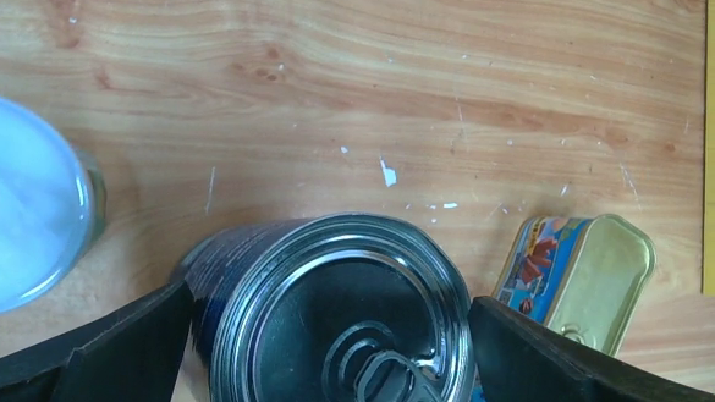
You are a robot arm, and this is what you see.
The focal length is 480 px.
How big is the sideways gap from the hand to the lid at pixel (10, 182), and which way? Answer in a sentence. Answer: Measured left/right from the fingertips, the lid at pixel (10, 182) sits 0.097m left.
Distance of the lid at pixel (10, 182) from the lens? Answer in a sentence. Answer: The lid at pixel (10, 182) sits 0.142m from the camera.
